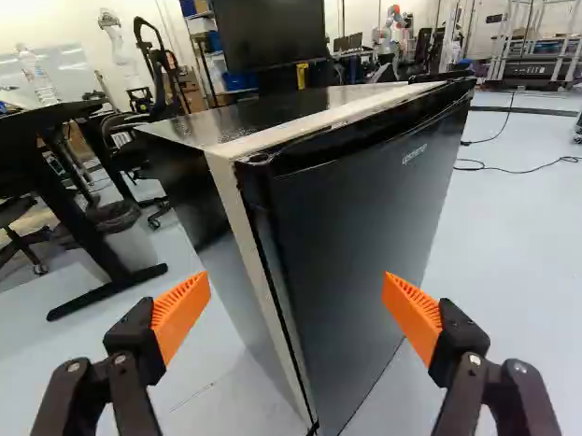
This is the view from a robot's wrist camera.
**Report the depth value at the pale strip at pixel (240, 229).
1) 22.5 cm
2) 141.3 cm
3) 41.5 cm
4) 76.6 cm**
1

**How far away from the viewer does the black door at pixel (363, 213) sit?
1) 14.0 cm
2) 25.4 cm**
2

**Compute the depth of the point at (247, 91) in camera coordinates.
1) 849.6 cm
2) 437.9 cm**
2

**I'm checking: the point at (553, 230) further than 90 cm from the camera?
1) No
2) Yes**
2

